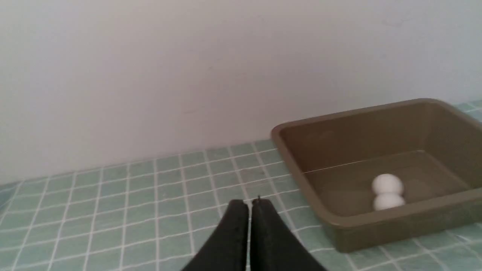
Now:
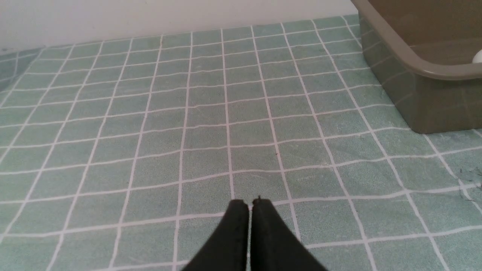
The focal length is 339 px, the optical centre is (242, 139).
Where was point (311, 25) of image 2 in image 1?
[252, 147]
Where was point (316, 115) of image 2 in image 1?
hidden
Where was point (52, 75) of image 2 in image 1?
[32, 212]
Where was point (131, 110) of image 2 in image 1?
[108, 246]
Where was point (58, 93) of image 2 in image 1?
[40, 232]
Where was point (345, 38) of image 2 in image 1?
[279, 160]
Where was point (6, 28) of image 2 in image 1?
out of view
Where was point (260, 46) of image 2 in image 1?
[213, 170]
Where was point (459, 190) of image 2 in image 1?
out of view
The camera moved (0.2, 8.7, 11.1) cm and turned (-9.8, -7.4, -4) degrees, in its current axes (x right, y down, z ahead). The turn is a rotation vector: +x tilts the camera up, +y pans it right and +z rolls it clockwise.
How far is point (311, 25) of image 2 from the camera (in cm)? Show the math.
Same point in image 1: (252, 147)
Lens distortion: small
With the camera's turn undone = (252, 147) rotated by (9.8, 7.4, 4) degrees = (298, 91)
Parallax in y = 91 - 25 = 66 px
Pixels from centre = 91 - 139 = -48 px
Depth = (focal length * move down - pixels from centre * move ahead) / parallax = (339 * 8.7 - (-48) * 11.1) / 66 = (2949.3 - (-532.8)) / 66 = 3482.1 / 66 = 52.8 cm
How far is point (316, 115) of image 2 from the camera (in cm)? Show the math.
Same point in image 1: hidden, so can't triangulate
Depth: about 37.1 cm
